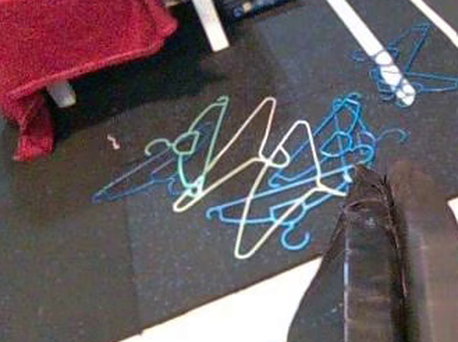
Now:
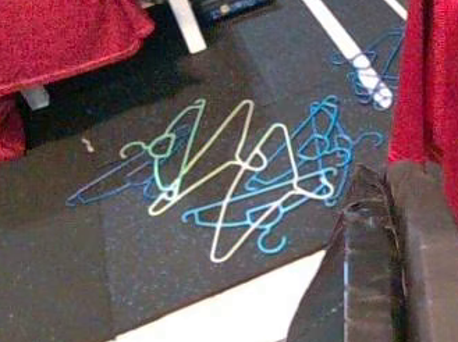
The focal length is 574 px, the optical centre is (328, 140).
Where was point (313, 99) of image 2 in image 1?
[336, 96]
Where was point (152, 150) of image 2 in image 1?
[176, 147]
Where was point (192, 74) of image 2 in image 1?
[215, 71]
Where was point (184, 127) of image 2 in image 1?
[208, 124]
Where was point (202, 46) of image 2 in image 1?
[225, 44]
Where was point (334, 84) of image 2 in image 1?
[357, 80]
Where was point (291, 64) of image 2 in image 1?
[313, 61]
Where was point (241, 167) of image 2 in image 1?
[264, 164]
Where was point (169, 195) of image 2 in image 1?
[193, 192]
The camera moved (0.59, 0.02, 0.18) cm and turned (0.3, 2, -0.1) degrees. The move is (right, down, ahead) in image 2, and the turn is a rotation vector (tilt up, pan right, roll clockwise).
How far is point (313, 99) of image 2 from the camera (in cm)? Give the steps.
Same point in image 1: (336, 96)
Lens distortion: small
Corrected for the turn = (336, 96) rotated by (-0.3, -2, 0.1) degrees = (316, 99)
Disparity in x = 316 − 313 = 3 px, too small to triangulate
Depth ≈ 134.6 cm
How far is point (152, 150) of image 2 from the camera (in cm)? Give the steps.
Same point in image 1: (176, 147)
Lens distortion: small
Corrected for the turn = (176, 147) rotated by (-0.3, -2, 0.1) degrees = (154, 150)
Disparity in x = 154 − 152 = 2 px, too small to triangulate
Depth ≈ 130.5 cm
